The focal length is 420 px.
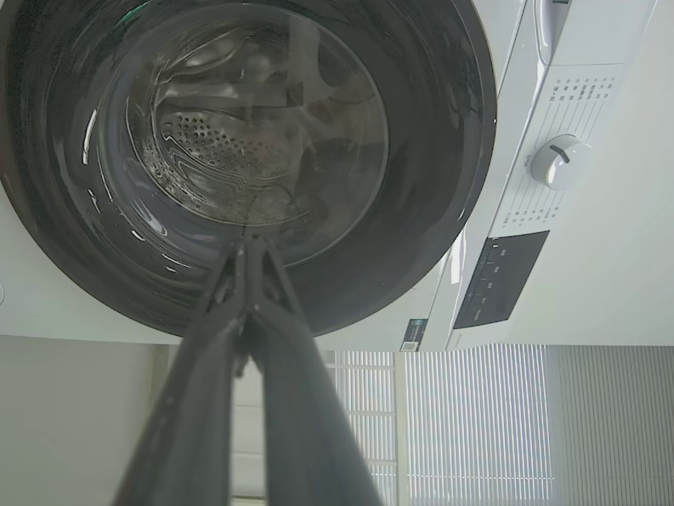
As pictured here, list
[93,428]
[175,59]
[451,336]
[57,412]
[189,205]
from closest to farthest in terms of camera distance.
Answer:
[175,59], [189,205], [451,336], [57,412], [93,428]

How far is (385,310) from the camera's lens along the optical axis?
1.977 ft

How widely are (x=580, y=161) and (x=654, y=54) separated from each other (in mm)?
121

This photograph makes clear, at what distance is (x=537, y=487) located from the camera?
187.5 cm

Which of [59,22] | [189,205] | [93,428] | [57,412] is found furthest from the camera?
[93,428]

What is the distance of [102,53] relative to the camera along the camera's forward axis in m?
0.352

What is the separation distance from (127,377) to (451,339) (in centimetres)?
121.0

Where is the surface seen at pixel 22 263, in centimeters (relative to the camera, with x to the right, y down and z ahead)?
(-41.3, 1.6, 48.9)

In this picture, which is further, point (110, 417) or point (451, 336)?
point (110, 417)

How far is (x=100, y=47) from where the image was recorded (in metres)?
0.345

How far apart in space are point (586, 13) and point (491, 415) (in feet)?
5.918

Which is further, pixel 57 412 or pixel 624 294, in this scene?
pixel 57 412

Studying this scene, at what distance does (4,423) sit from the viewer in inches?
28.65

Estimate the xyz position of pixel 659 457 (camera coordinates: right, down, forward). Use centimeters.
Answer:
(122.6, 78.3, 184.0)

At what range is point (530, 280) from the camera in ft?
2.050

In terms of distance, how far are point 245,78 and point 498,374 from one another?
1.835 m

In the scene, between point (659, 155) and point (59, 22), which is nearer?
point (59, 22)

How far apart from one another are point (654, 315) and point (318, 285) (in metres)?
0.542

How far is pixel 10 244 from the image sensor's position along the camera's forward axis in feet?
1.542

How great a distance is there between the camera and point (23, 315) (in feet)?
1.791

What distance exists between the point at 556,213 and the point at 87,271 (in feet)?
1.874

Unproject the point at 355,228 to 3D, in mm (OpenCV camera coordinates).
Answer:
(20, -29, 501)

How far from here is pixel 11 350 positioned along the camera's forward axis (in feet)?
2.423
